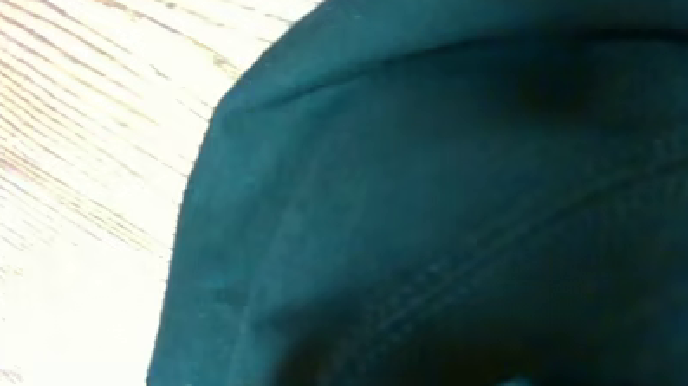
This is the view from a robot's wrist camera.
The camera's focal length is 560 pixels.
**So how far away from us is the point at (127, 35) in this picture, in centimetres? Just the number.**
18.9

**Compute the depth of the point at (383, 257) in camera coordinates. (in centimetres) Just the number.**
11.9

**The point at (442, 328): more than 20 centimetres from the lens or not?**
no

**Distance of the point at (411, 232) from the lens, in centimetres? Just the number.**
11.7

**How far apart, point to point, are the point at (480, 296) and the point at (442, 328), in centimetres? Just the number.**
1.1

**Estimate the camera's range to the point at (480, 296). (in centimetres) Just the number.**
11.2

